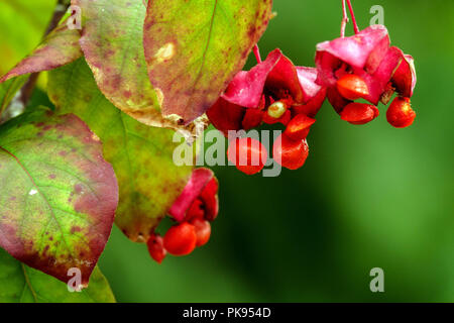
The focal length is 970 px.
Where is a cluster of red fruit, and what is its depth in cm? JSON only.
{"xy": [189, 218], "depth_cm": 15.7}
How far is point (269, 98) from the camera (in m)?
0.127
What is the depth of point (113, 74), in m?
0.133
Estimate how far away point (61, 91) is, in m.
0.146
